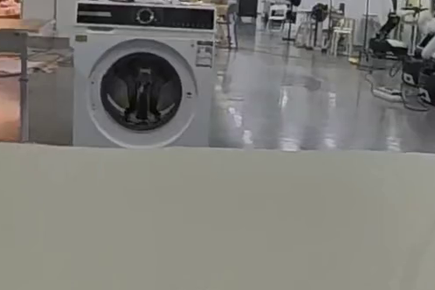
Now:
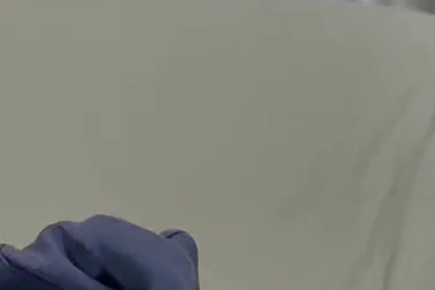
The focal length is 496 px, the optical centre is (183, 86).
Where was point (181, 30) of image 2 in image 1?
[222, 180]
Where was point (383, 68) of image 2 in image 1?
[407, 200]
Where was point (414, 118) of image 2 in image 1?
out of view
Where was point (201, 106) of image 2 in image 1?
[257, 240]
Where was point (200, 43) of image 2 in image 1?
[242, 190]
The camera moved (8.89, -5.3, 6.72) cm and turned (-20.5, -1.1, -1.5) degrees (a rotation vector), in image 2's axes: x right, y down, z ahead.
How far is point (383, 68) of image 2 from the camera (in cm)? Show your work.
Match in image 1: (407, 200)
Lens distortion: too large to triangulate
Estimated depth ≈ 74.3 cm
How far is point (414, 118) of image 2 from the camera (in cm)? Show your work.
Match in image 1: out of view, so can't triangulate
Estimated depth ≈ 62.5 cm
